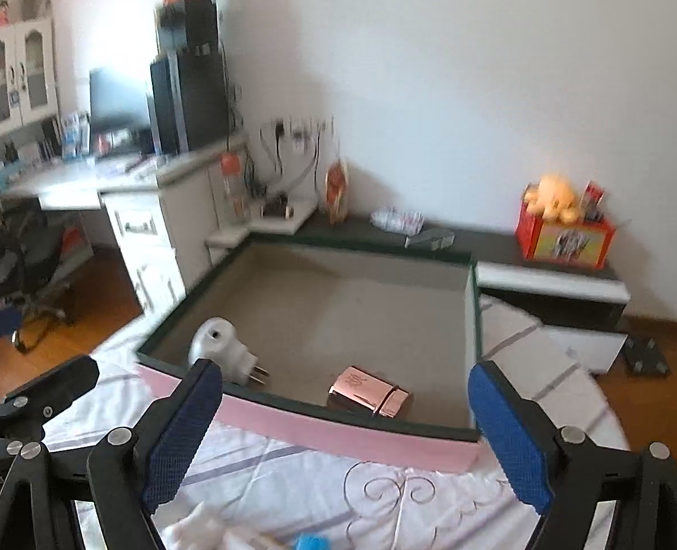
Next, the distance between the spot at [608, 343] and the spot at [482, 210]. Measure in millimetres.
~680 mm.

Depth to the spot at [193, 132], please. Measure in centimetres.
~104.5 cm.

